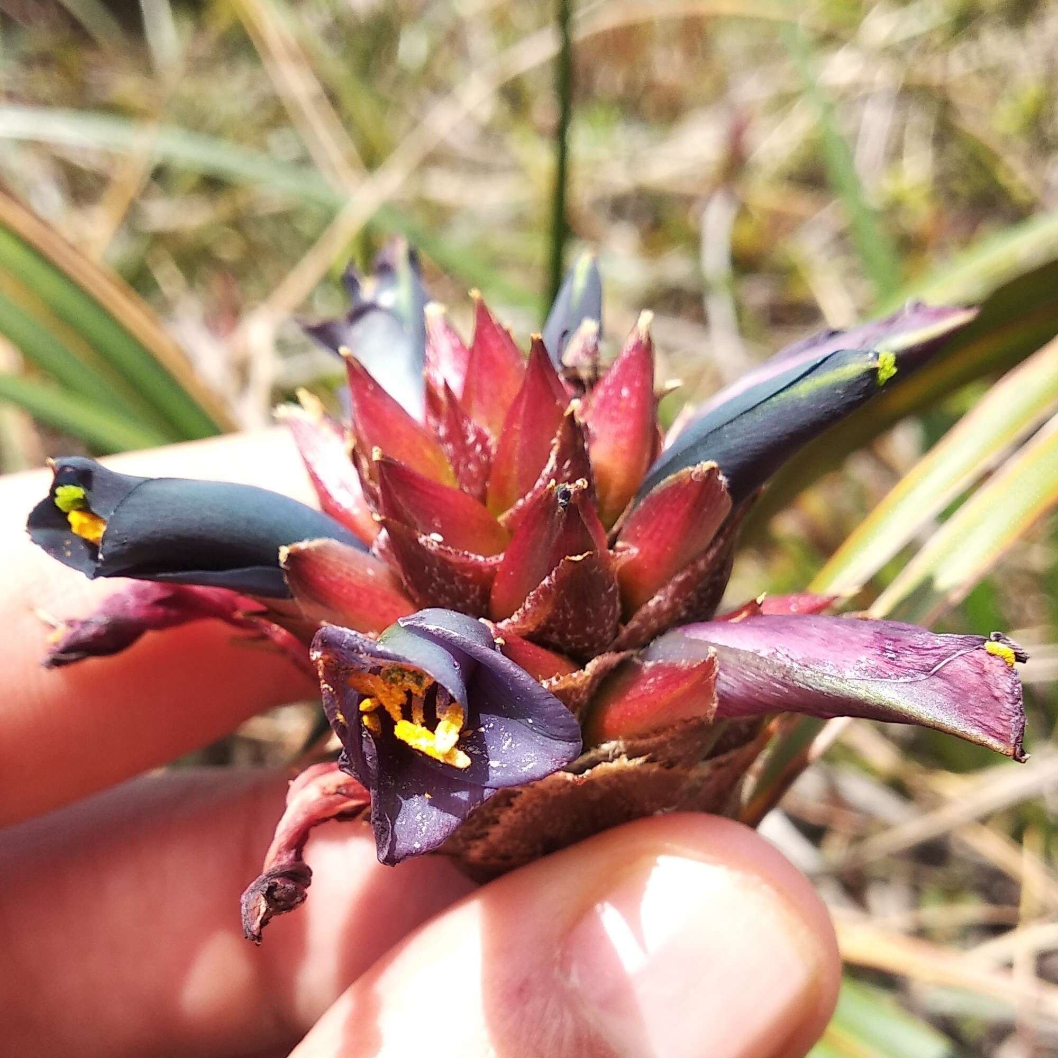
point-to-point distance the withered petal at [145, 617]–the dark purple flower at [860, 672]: 6.1 centimetres
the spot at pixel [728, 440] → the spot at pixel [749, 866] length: 3.8 centimetres
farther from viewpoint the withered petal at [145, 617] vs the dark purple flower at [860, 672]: The withered petal
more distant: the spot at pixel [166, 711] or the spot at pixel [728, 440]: The spot at pixel [166, 711]
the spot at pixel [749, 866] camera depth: 12.1 centimetres
